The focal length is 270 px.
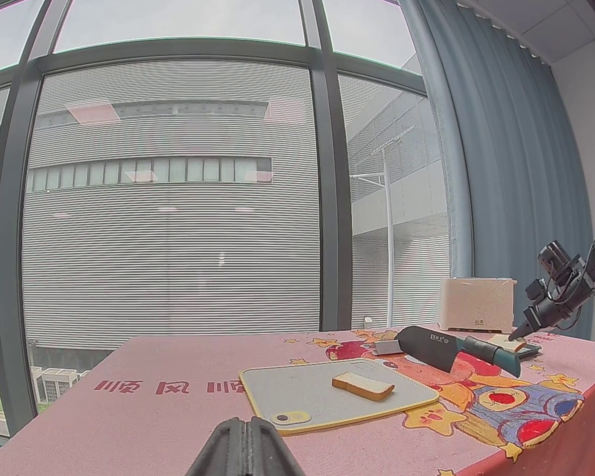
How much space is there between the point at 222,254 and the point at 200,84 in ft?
2.742

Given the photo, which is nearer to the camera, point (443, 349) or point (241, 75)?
point (443, 349)

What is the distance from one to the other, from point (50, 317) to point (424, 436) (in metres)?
1.390

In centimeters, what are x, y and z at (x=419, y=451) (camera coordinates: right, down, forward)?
(13.1, 19.7, 20.9)

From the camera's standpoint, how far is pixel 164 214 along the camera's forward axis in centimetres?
106.9

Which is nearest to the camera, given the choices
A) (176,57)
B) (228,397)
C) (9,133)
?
(228,397)

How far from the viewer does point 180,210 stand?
1.092 m

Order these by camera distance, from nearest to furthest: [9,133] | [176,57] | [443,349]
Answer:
[443,349], [9,133], [176,57]

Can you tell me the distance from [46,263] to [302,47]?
1.655 metres

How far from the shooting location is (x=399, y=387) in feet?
1.181

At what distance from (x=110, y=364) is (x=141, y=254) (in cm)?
73.9

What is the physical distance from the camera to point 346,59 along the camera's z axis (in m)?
1.380

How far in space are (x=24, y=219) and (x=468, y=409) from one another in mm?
1621

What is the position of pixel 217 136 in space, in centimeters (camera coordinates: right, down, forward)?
(-34.5, -47.1, 117.9)

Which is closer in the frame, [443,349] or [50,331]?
[443,349]

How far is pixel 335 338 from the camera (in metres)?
0.677

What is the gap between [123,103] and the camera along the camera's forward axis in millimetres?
1065

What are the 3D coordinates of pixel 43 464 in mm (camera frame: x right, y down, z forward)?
(-210, 190, 111)

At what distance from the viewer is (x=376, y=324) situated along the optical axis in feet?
4.221

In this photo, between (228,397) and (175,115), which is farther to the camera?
(175,115)

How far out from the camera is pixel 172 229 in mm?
1072

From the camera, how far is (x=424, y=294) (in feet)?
4.571

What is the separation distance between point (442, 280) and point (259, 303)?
721mm
